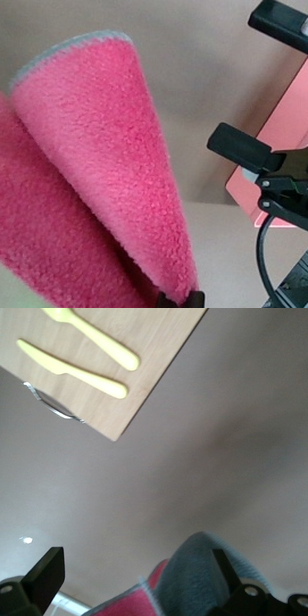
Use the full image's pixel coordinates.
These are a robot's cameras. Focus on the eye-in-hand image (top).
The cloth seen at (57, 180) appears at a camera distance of 6.5in.
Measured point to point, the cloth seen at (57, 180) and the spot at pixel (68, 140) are 0.8in apart.
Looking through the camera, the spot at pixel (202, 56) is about 24.7in away.
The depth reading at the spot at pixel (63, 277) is 6.2in.
